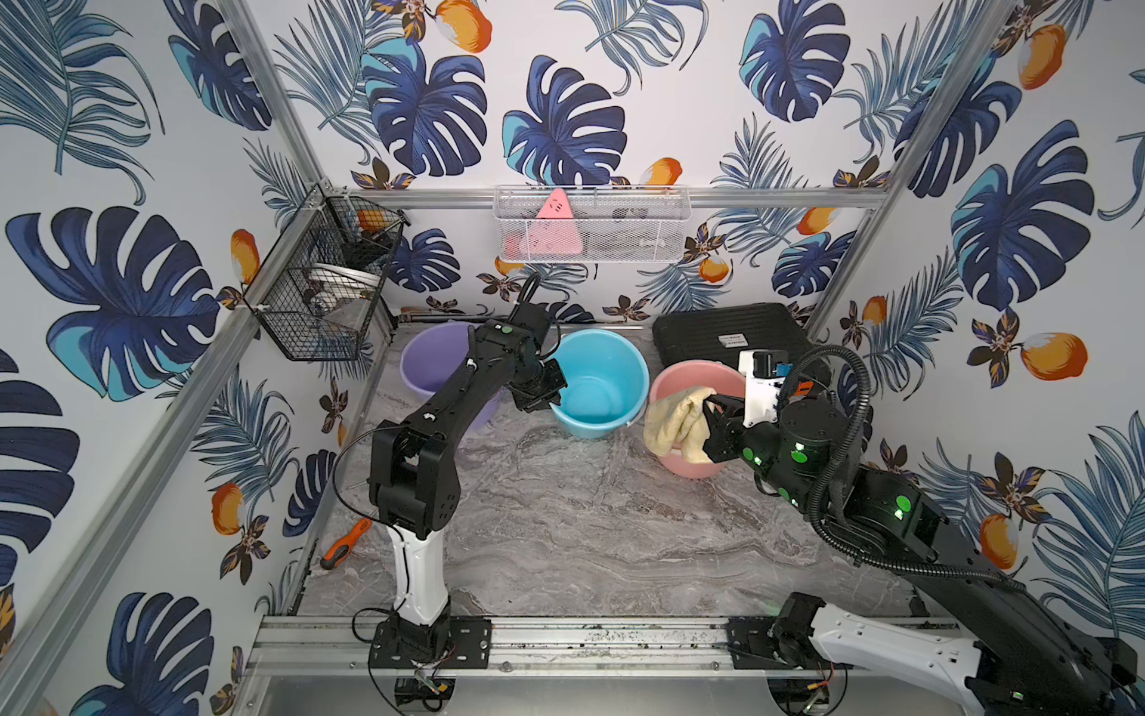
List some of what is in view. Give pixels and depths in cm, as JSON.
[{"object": "pink triangular item", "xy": [553, 235], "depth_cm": 89.0}, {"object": "black wire basket", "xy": [313, 297], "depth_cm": 85.5}]
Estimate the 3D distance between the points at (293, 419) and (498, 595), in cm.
52.3
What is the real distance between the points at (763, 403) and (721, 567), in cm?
45.9
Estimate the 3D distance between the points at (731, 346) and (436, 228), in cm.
76.1
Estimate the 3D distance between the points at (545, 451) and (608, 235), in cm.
49.5
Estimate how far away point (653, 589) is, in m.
0.82
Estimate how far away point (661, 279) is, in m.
1.15
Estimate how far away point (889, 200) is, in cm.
93.8
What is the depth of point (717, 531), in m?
0.89
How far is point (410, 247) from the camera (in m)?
1.08
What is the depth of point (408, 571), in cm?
58.7
